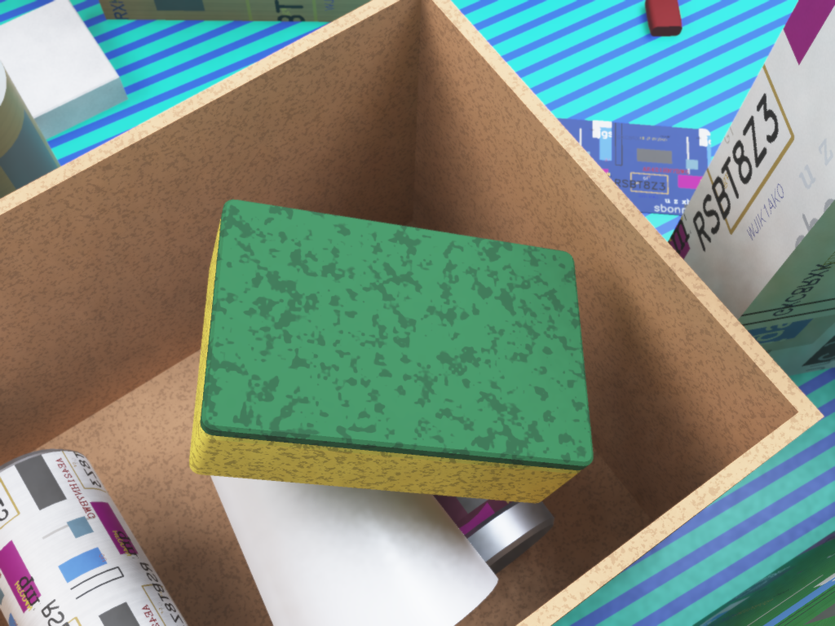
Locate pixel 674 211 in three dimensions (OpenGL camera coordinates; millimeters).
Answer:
(132, 52, -509)

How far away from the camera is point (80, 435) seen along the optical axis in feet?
1.48

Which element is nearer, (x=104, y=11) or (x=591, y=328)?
(x=591, y=328)

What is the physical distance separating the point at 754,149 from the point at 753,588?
0.605ft

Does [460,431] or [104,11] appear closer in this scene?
[460,431]

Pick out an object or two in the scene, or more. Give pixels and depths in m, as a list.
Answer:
- sponge (388, 359): 0.286 m

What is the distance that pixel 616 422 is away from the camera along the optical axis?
414 mm

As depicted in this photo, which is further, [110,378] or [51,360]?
[110,378]

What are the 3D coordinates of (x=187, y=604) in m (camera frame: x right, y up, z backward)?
(-0.098, -0.124, -0.423)

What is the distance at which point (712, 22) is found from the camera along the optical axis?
560 millimetres

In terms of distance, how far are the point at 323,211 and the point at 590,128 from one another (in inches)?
6.75

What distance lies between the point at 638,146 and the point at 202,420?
1.100 feet

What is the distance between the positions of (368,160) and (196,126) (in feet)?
0.35

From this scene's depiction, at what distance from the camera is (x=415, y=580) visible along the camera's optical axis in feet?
1.04

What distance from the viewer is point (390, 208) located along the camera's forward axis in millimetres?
474

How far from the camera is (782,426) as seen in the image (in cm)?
28.6

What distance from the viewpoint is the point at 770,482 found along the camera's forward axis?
0.45m

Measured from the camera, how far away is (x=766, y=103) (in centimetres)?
33.1
